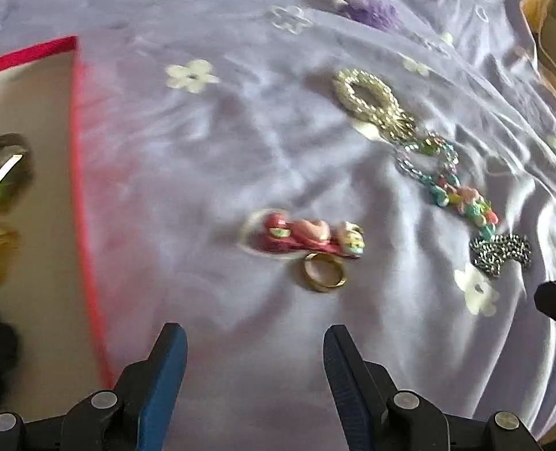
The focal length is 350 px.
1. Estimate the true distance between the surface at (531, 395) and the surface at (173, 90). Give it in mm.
Around 318 mm.
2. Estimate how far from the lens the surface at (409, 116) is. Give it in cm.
Roughly 30 cm.
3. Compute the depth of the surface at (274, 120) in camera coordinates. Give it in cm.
It's roughly 25 cm from the lens.
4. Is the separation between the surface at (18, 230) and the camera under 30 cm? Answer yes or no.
yes
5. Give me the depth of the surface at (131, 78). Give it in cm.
About 24 cm.
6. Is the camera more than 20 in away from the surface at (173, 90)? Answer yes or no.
no
